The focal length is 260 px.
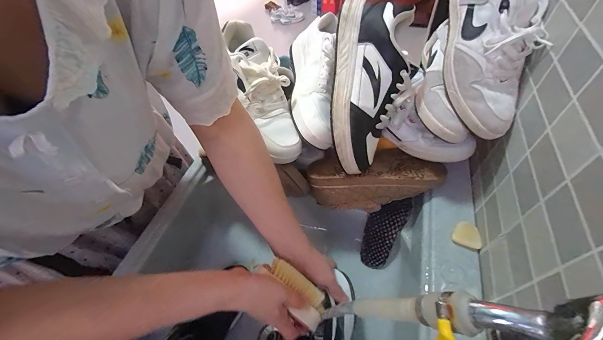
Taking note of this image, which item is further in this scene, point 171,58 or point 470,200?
point 470,200

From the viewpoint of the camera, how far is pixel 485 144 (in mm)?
453

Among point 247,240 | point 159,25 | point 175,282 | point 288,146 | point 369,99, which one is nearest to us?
point 159,25

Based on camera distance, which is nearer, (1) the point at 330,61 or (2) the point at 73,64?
(2) the point at 73,64

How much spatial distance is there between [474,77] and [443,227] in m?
0.239

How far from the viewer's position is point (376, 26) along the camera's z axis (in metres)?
0.384

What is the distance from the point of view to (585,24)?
273mm

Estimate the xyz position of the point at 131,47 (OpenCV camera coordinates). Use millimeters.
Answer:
(-146, -105, 224)

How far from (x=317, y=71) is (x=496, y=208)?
360 millimetres

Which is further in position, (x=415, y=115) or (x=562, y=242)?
(x=415, y=115)

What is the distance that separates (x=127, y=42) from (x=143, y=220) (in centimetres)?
35.9

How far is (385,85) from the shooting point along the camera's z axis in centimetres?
40.0

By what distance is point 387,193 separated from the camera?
482 mm

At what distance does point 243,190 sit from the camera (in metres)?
0.369

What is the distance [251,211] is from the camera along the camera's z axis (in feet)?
1.257

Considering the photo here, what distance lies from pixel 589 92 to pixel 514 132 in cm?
12.5

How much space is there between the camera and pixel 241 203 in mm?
387

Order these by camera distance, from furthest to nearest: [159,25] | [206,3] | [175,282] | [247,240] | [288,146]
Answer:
[247,240] → [288,146] → [175,282] → [206,3] → [159,25]

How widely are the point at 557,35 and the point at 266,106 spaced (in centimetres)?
39.7

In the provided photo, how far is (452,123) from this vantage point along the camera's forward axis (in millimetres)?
394

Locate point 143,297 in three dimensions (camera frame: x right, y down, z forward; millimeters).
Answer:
(-166, 134, 274)

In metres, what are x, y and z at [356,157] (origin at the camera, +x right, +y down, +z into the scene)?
(0.091, -0.021, 0.432)

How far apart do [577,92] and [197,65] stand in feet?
1.274
